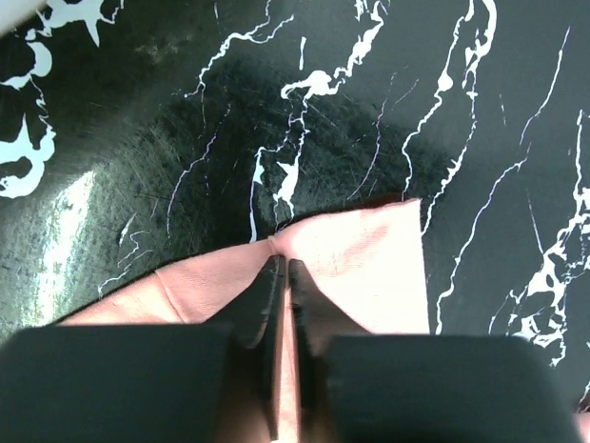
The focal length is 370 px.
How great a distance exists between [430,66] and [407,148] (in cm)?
3.4

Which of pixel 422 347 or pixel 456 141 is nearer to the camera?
pixel 422 347

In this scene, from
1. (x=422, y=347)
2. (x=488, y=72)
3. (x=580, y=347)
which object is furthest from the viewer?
(x=580, y=347)

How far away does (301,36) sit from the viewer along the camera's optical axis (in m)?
0.14

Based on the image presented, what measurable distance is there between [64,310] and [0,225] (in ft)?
0.12

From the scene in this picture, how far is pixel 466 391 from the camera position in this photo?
32 millimetres

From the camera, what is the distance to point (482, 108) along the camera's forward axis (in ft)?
0.54

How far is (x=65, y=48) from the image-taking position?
116 mm

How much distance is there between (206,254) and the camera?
0.468 ft

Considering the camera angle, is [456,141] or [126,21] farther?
[456,141]

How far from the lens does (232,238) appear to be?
0.478 feet

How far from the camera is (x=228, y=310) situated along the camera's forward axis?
0.09m

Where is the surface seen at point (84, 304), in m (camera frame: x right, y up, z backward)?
(-0.078, -0.031, -0.136)

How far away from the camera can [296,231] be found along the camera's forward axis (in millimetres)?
149

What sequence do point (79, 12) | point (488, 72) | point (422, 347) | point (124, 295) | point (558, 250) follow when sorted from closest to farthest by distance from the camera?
point (422, 347) < point (79, 12) < point (124, 295) < point (488, 72) < point (558, 250)

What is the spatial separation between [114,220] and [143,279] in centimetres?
2.4

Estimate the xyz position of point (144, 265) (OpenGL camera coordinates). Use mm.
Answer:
(-57, -16, -139)

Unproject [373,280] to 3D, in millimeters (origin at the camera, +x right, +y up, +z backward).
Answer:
(34, -25, -160)

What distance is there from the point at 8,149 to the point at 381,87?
13.4 centimetres

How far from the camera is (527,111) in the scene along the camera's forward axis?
17.1cm

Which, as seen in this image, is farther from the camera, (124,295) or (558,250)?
(558,250)

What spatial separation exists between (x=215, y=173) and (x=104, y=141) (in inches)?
1.54

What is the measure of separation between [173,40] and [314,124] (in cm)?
5.8
